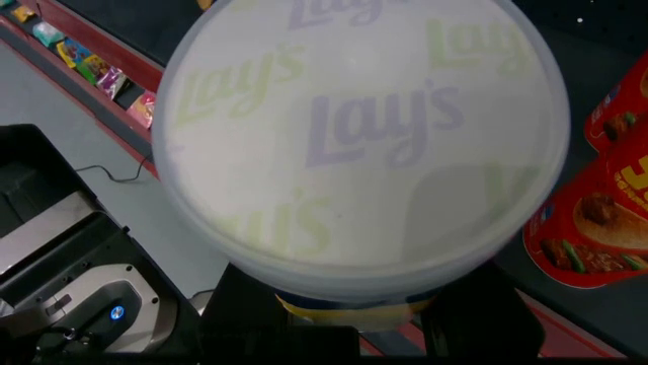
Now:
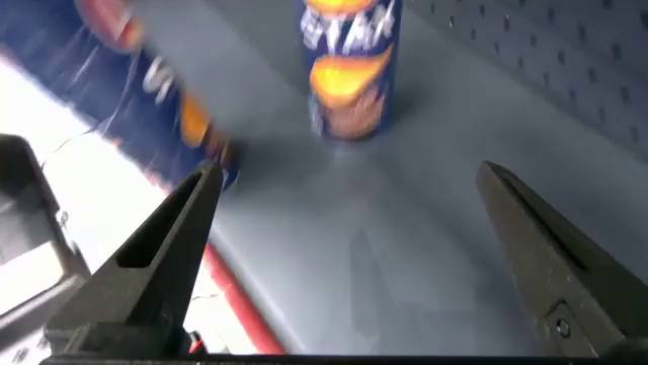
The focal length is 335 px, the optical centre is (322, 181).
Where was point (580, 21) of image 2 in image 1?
out of view
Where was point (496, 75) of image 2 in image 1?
out of view
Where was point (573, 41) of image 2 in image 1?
out of view
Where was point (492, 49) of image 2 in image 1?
out of view
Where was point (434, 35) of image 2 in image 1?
out of view
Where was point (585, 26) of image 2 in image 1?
out of view
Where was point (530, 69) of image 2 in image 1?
out of view
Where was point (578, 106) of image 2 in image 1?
out of view
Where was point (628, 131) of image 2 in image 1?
out of view
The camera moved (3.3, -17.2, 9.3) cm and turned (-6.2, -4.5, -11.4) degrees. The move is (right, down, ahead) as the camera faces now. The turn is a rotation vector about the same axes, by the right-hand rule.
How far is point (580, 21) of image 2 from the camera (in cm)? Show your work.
Same point in image 1: out of view, so can't triangulate
Depth by eye ≈ 23.7 cm
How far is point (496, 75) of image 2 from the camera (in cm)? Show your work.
Same point in image 1: out of view, so can't triangulate
Depth by eye ≈ 29.5 cm
